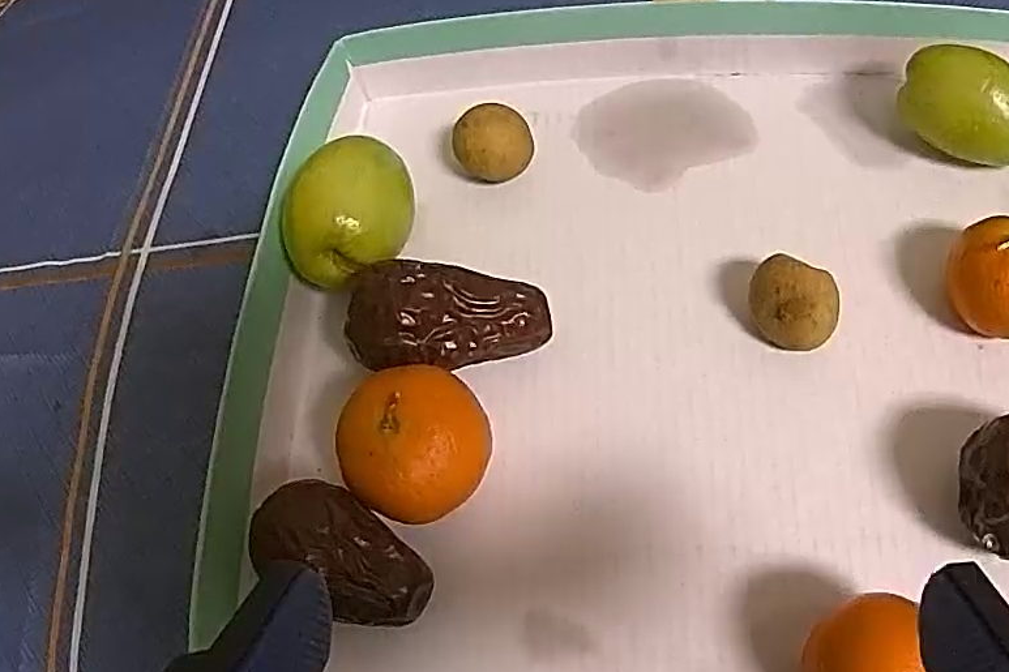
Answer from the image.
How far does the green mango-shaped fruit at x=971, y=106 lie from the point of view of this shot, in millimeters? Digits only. 222
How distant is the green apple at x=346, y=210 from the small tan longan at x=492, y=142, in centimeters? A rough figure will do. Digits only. 5
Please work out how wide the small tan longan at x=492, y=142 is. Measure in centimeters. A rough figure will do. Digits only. 3
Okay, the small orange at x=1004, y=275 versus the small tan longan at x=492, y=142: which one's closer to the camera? small orange
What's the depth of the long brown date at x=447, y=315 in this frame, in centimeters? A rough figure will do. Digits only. 20
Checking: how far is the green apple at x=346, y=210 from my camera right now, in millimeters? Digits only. 209
